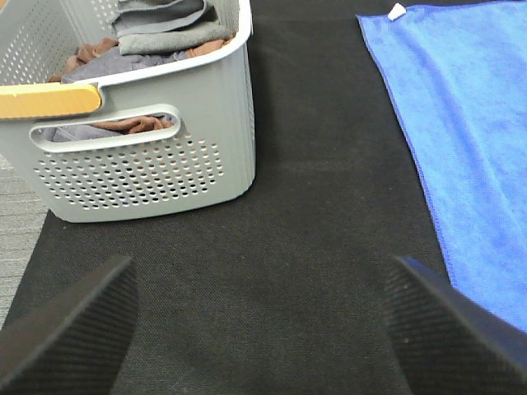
Please estimate how far the grey perforated basket @ (144, 176) lies ahead of the gripper tips along its pointing axis. -> 268 mm.
Please estimate how far the towel @ (465, 140) lies ahead of the gripper tips along its pointing axis. -> 366 mm.
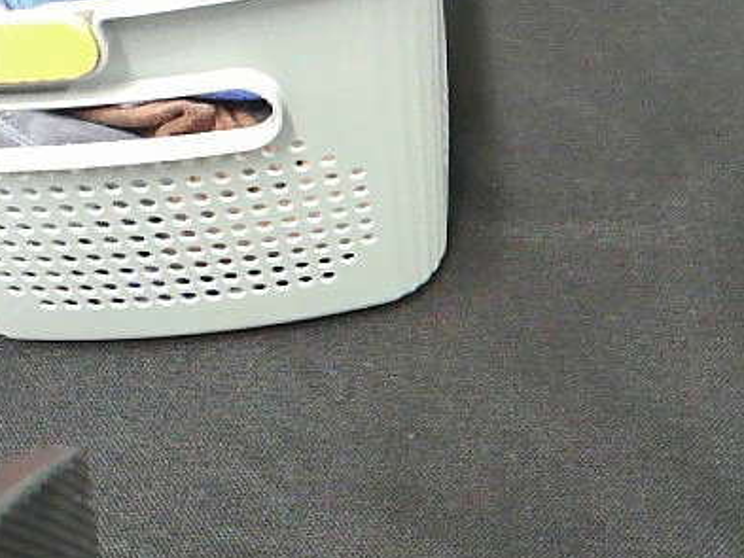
Please estimate how far the grey perforated basket @ (192, 216) lies ahead of the gripper tips along its pointing axis. -> 259 mm.
Please estimate how far the black table covering @ (663, 237) lies ahead of the gripper tips along its pointing axis. -> 348 mm.
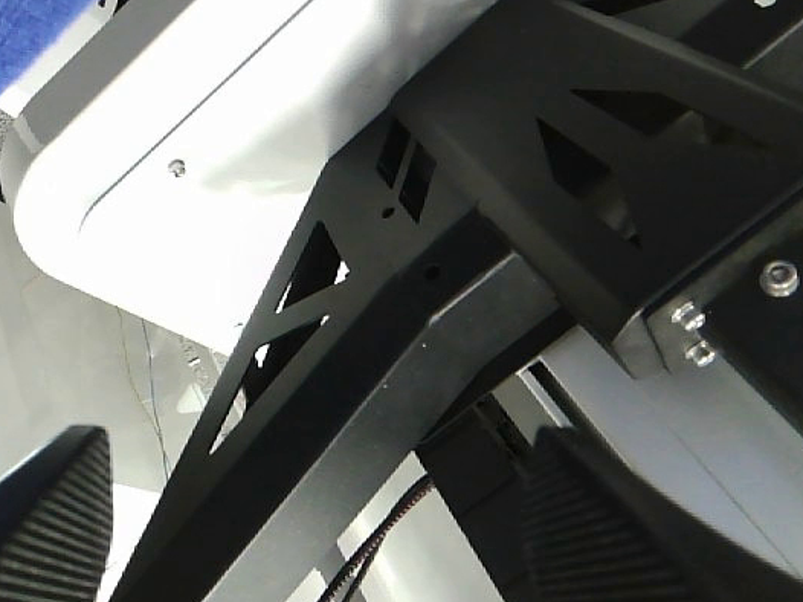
Please estimate how far the white frame plate @ (220, 150) lies ahead of the gripper tips along its pointing axis. -> 297 mm.
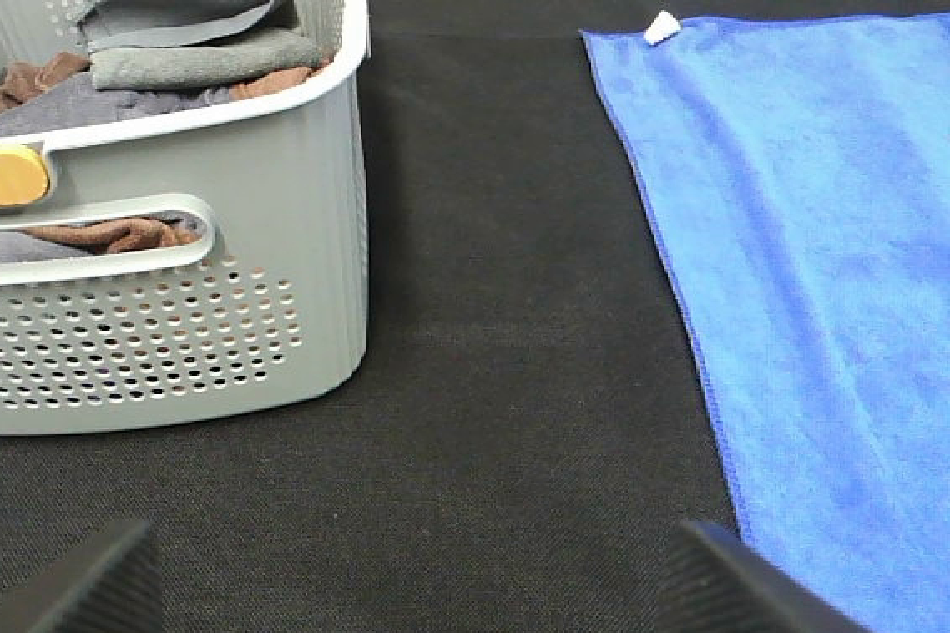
Please estimate how far the grey perforated basket @ (132, 336) lies ahead of the gripper tips along its pointing axis. -> 262 mm.
